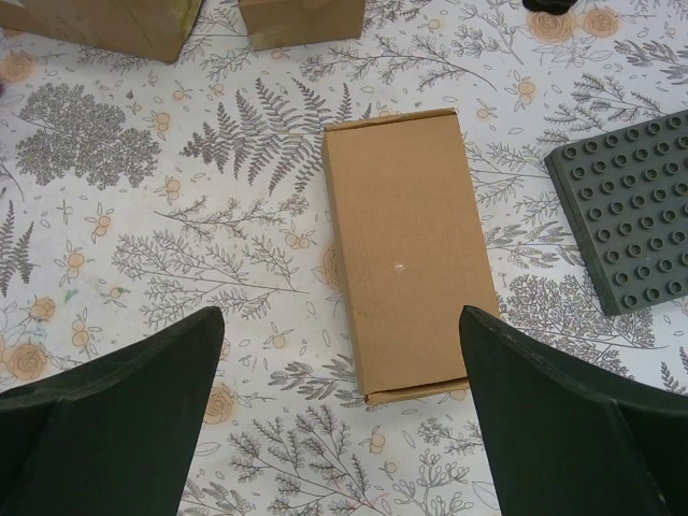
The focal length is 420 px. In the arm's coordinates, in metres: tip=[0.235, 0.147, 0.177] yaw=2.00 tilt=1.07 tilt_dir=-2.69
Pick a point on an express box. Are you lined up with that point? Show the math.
Express box: at (409, 247)
Where the gripper would land if lowered vertically: (351, 330)
Gap right in the image ≈ 0.036 m
Gap up in the image ≈ 0.052 m
Image right, in the arm's axes = (cos(yaw), sin(yaw)) = (cos(2.00), sin(2.00)) = (-0.416, 0.909)
Image up, in the arm's axes = (-sin(yaw), cos(yaw)) = (-0.909, -0.416)
Move = gap right × image right + gap up × image up = 0.036 × (-0.416, 0.909) + 0.052 × (-0.909, -0.416) = (-0.062, 0.011) m
New position = tip + move = (0.235, 0.147) + (-0.062, 0.011) = (0.173, 0.158) m
Distance to move = √((-0.062)² + 0.011²) = 0.063 m
Lined up (within 0.02 m)? 0.063 ≥ 0.02, so no
